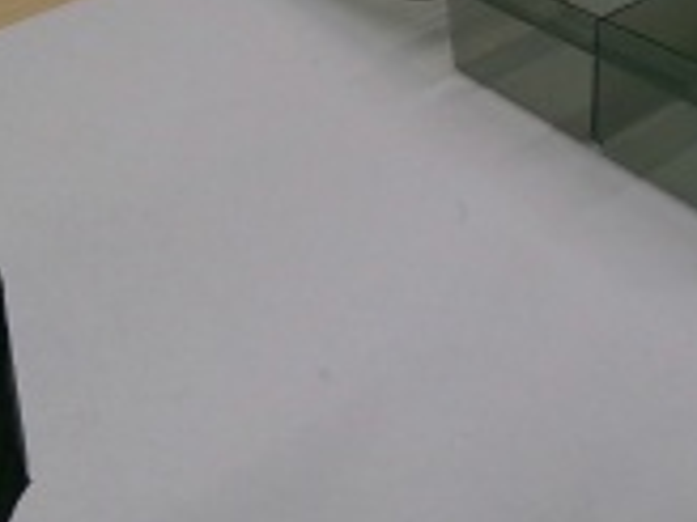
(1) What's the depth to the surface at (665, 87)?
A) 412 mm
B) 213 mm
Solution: B
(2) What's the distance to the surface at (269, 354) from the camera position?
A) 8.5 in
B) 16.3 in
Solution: A
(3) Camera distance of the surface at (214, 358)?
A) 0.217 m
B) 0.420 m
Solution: A
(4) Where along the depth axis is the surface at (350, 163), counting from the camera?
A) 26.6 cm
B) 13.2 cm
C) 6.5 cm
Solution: A
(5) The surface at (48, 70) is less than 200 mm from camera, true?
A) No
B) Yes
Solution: A
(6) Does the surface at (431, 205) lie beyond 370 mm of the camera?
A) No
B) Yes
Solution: A
